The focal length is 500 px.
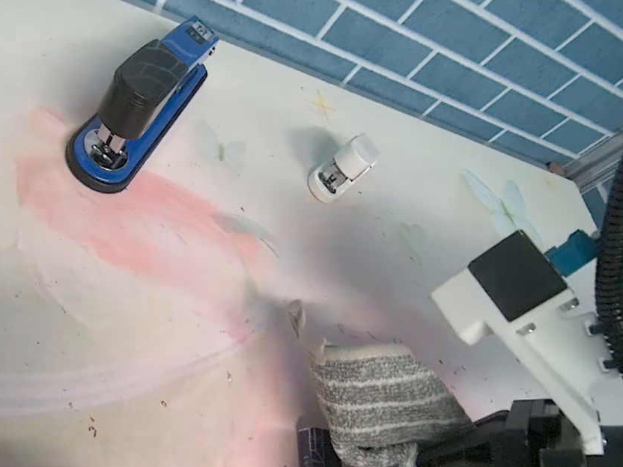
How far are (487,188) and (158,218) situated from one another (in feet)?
1.347

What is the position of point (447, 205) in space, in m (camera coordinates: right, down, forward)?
(0.119, -0.019, 0.540)

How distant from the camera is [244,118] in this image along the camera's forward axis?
1.326ft

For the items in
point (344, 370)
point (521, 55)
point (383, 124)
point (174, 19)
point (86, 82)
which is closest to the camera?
point (344, 370)

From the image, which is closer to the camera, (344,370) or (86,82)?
(344,370)

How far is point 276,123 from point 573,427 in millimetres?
282

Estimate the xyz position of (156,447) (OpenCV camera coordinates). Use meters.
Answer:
(-0.074, 0.099, 0.228)

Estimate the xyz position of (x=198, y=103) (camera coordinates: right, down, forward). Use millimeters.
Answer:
(-84, -88, 378)

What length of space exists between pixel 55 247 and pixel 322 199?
0.726ft

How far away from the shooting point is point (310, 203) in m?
0.406

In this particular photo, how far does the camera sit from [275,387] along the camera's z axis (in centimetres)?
29.6

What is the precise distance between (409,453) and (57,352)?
181 mm

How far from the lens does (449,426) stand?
269mm

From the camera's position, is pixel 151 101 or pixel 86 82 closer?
pixel 151 101

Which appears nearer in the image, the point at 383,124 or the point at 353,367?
the point at 353,367

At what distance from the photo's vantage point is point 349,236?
1.366 ft

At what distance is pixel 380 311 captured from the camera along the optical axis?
39.6 cm

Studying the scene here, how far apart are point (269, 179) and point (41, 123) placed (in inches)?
6.58

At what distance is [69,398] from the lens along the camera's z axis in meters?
0.209

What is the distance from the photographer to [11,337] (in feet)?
0.674

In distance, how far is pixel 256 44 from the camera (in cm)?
49.9

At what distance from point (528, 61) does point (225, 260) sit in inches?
17.33

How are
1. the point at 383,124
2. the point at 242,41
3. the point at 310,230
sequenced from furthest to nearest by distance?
the point at 383,124 → the point at 242,41 → the point at 310,230
